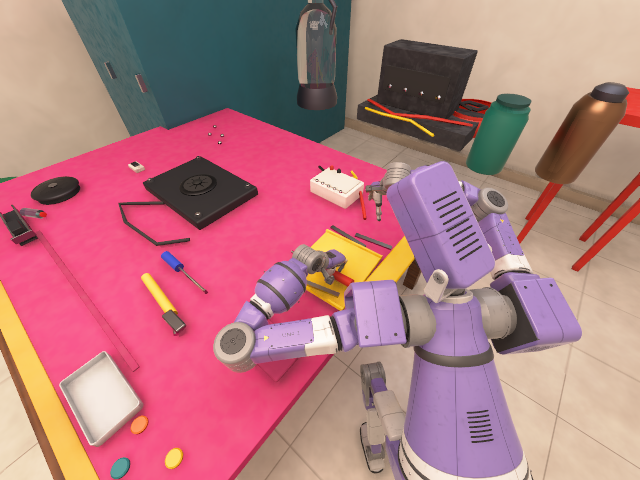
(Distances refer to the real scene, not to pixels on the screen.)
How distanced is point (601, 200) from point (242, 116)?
298.4cm

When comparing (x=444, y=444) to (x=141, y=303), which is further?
(x=141, y=303)

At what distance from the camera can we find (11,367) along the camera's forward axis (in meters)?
0.870

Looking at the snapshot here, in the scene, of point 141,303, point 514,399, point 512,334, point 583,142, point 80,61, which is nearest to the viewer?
point 512,334

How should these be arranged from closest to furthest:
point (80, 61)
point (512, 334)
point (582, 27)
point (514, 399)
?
point (512, 334), point (514, 399), point (582, 27), point (80, 61)

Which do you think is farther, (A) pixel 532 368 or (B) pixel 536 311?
(A) pixel 532 368

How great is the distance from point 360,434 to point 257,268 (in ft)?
3.004

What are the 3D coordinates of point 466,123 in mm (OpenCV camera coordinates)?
(882, -701, 1693)

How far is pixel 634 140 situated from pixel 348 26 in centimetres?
256.3

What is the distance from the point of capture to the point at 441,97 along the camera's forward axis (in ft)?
5.500

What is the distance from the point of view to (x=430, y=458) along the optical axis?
597mm

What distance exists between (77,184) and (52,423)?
114.9 cm

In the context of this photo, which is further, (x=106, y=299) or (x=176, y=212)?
(x=176, y=212)

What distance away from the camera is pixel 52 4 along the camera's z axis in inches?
84.02

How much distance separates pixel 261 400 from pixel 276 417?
0.196 feet

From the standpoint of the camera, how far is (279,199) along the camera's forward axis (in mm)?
1371

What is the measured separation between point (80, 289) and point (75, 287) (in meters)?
0.025

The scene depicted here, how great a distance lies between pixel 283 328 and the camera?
644 mm

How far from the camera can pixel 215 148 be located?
5.687 ft

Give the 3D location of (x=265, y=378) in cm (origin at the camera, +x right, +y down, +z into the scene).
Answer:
(-15.4, 39.1, 79.5)

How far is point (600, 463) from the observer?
122.2 cm

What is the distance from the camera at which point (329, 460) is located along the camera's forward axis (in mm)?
1235

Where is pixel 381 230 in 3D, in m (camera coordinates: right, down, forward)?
(0.265, -0.041, 1.213)
